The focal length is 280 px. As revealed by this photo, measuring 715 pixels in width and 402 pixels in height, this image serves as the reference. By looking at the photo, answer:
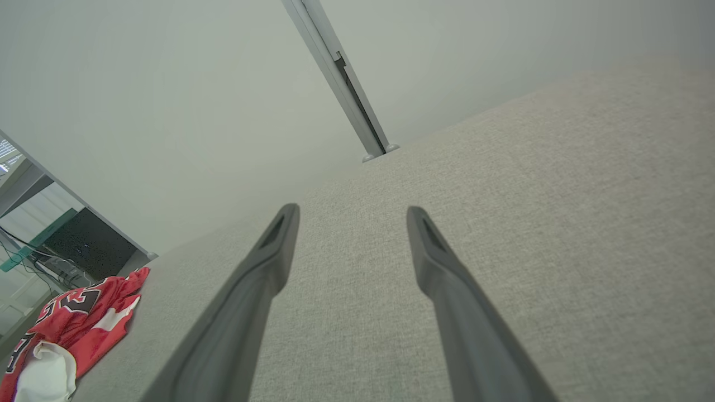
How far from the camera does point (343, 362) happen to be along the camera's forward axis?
0.630 ft

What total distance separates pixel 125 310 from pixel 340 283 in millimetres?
420

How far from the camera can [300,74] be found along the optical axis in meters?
0.636

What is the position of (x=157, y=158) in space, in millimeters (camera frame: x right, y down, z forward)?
(-595, -114, 802)

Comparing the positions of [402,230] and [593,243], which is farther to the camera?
[402,230]

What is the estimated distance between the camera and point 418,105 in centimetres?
65.3

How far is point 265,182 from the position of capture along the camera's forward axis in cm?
81.8

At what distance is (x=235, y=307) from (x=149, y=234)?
1209 mm

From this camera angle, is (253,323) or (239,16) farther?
(239,16)

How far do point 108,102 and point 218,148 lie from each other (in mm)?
308

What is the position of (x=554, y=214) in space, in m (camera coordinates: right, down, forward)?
(0.148, 0.013, 0.200)

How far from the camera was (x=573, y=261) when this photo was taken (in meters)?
0.169

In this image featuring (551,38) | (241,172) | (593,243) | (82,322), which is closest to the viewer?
(593,243)

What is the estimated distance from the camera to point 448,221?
0.243 m

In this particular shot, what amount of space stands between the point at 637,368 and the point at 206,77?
0.822 metres

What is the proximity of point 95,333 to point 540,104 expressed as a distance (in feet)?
2.308

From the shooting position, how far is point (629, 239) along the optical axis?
16.4 cm

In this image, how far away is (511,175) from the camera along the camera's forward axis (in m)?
0.251

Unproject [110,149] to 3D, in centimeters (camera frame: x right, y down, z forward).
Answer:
(-74.0, -14.2, 79.5)

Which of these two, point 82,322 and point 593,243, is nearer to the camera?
point 593,243

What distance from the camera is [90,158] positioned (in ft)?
2.676

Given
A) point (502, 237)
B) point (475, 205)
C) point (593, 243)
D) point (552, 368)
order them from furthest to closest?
point (475, 205) > point (502, 237) > point (593, 243) > point (552, 368)

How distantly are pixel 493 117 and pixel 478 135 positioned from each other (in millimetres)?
51
